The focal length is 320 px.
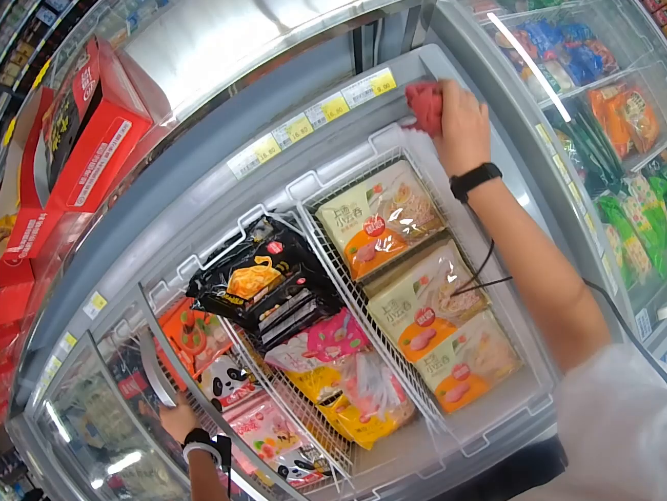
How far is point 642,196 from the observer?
52.5cm

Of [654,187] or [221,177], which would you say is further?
[654,187]

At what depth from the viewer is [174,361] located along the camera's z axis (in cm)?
53.6

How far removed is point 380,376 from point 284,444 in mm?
321

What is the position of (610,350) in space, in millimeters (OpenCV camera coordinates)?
(235, 90, 185)

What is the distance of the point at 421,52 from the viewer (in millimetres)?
425

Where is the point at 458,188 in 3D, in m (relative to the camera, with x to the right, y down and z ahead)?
(0.151, -0.077, 0.359)

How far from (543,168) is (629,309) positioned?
0.36 meters

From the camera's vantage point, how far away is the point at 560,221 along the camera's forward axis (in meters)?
0.46

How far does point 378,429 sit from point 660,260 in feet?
2.88

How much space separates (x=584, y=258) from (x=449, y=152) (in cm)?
33.8

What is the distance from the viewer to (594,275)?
16.32 inches

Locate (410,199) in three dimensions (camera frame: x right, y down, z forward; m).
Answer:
(0.172, -0.116, 0.696)

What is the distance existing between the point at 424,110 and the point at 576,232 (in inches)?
13.68

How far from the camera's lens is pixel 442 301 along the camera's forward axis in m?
0.68

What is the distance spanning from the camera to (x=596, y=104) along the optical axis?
2.202 feet

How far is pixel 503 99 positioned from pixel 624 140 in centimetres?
68.3

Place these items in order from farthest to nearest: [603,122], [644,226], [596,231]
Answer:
[603,122] > [644,226] > [596,231]

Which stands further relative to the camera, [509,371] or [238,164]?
[509,371]

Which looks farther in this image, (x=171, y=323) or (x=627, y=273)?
(x=171, y=323)

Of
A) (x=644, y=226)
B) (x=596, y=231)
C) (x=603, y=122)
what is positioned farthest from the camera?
(x=603, y=122)

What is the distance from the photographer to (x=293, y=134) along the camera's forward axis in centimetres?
46.3

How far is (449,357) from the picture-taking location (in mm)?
728
